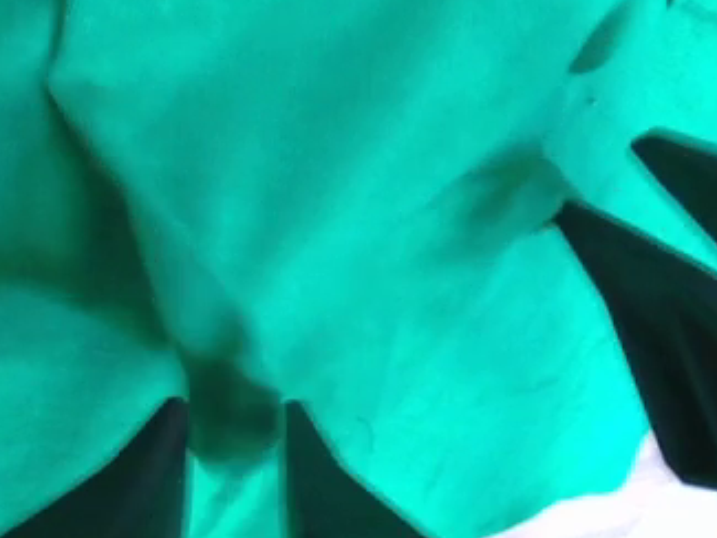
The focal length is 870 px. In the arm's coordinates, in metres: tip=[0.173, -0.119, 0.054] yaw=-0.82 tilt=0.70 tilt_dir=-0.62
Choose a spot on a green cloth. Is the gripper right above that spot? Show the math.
Green cloth: pixel (7, 109)
Where the gripper would land: (104, 297)
Offset right in the picture ≈ -0.011 m
Offset up in the picture ≈ 0.046 m
Picture right, in the arm's axes = (cos(yaw), sin(yaw)) = (cos(-0.82), sin(-0.82)) = (0.682, -0.731)
Picture up, in the arm's axes = (-sin(yaw), cos(yaw)) = (0.731, 0.682)
Move = offset right * picture right + offset up * picture up = -0.011 * (0.682, -0.731) + 0.046 * (0.731, 0.682) = (0.026, 0.039) m
New position = tip + move = (0.173, -0.119) + (0.026, 0.039) = (0.199, -0.080) m
Distance to move = sqrt(0.026^2 + 0.039^2) = 0.047 m
Lined up (within 0.02 m)? 0.047 >= 0.02, so no
